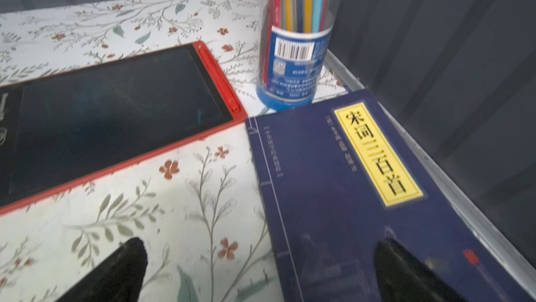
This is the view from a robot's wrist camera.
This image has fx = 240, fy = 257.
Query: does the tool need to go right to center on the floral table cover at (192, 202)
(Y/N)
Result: N
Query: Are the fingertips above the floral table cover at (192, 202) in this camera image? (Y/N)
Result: N
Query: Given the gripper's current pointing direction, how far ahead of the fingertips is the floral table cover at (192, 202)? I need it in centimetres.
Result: Approximately 7.1 centimetres
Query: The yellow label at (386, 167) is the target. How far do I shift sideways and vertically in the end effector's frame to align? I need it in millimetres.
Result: 99 millimetres right, 31 millimetres down
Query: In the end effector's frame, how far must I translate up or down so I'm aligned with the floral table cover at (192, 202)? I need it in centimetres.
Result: 4.7 centimetres down
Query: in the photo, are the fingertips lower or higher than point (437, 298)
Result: Higher
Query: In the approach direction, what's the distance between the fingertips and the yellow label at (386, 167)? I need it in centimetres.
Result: Approximately 9.2 centimetres
